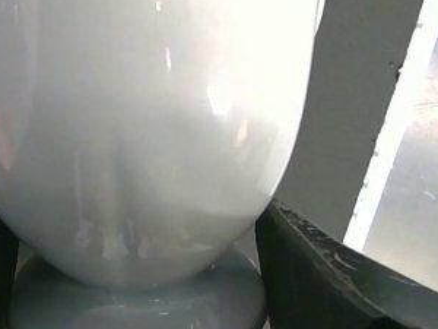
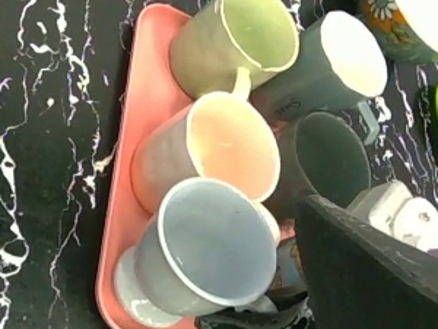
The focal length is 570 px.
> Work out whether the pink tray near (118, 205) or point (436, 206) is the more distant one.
Point (436, 206).
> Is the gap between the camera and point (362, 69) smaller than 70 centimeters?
Yes.
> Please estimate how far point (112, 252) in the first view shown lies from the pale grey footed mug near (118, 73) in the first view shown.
4 centimeters.
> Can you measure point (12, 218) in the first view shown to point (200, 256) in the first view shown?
4 centimeters.
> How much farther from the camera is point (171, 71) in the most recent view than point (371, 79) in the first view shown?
34 centimeters.
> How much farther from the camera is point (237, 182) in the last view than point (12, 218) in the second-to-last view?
35 centimeters.
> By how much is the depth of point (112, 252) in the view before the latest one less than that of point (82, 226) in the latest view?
31 centimeters.
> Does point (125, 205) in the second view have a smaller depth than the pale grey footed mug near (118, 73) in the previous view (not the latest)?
No.
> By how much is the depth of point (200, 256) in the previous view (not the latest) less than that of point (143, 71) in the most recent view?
39 centimeters.
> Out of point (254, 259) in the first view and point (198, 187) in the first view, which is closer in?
Point (198, 187) in the first view.
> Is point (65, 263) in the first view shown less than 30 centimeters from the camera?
Yes.
